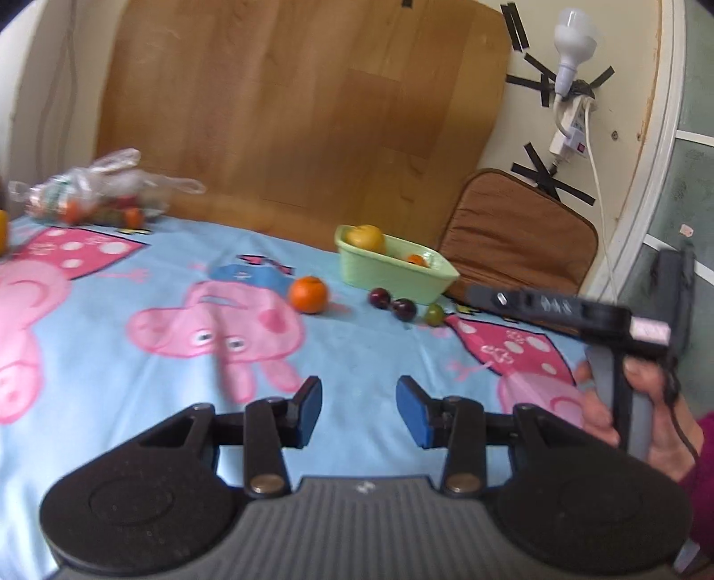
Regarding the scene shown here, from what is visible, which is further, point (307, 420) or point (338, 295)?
point (338, 295)

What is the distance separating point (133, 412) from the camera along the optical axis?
0.552 ft

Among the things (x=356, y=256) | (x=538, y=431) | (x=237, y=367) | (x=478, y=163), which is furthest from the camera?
(x=478, y=163)

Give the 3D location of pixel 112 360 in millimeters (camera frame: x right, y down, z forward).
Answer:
(-189, 40, 193)

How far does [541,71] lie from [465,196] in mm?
324

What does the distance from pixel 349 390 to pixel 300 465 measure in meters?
0.083

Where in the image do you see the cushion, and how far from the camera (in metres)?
(517, 232), 0.593 metres

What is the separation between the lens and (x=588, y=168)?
550 millimetres

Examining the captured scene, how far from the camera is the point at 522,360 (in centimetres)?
38.0

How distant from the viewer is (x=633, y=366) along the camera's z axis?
0.557 feet

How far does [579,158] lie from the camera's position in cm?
53.9

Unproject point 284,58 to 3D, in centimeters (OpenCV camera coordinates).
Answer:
(-13.6, -41.8, 43.1)

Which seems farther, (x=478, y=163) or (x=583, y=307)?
(x=478, y=163)

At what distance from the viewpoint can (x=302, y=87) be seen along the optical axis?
45.9 cm

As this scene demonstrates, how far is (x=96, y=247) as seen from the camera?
317 millimetres

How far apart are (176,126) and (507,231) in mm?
664

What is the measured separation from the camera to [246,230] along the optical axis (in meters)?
0.522

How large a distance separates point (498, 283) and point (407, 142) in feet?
1.064

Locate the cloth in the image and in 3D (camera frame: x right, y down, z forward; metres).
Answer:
(133,401), at (-0.154, 0.063, 0.175)

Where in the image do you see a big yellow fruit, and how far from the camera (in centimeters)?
[366, 237], 50.1 centimeters
